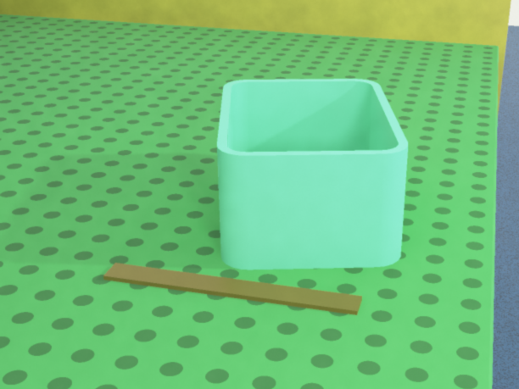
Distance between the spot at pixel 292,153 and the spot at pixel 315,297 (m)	0.098 m
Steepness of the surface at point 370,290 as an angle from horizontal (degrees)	0 degrees
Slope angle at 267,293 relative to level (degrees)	1 degree
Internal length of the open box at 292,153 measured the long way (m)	0.163 m
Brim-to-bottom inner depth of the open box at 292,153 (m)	0.081 m
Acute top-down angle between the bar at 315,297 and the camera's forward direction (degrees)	73 degrees
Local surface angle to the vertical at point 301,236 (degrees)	0 degrees
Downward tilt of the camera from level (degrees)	25 degrees
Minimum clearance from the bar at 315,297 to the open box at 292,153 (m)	0.019 m
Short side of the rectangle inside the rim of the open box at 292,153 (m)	0.120 m
